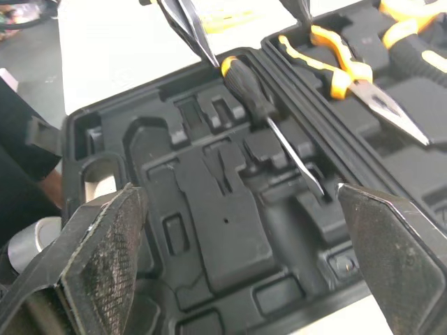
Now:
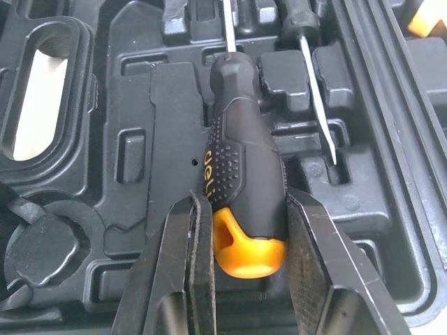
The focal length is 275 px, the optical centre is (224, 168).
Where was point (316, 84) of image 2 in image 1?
[289, 145]
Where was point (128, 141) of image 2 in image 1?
[168, 224]
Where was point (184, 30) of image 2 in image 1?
[186, 137]
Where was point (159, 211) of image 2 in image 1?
[212, 263]
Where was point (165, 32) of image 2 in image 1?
[173, 142]
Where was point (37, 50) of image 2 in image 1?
[84, 180]
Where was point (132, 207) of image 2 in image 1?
[189, 269]
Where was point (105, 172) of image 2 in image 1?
[160, 250]
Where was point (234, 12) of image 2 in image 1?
[216, 117]
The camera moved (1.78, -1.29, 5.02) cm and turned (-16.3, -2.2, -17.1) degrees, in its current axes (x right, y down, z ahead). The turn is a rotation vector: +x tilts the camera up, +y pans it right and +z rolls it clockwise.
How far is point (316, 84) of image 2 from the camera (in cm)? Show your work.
Match in image 1: (289, 145)
Lens distortion: small
Corrected for the turn = (289, 145) rotated by (16.3, 2.2, 17.1) degrees = (321, 87)
Shift in x = 321 - 316 = 5 px, too small to triangulate
Depth ~ 13.3 cm
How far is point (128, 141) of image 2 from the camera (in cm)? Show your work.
Match in image 1: (168, 224)
Lens distortion: small
Corrected for the turn = (168, 224) rotated by (16.3, 2.2, 17.1) degrees = (177, 129)
Shift in x = 177 - 128 = 49 px
Pixels from centre = 177 - 224 = -47 px
Depth = (focal length * move right - pixels from centre * move ahead) / shift = (275 * 1.78 - (-47) * 5.02) / 49 = (489.5 - (-235.94)) / 49 = 725.44 / 49 = 14.8 cm
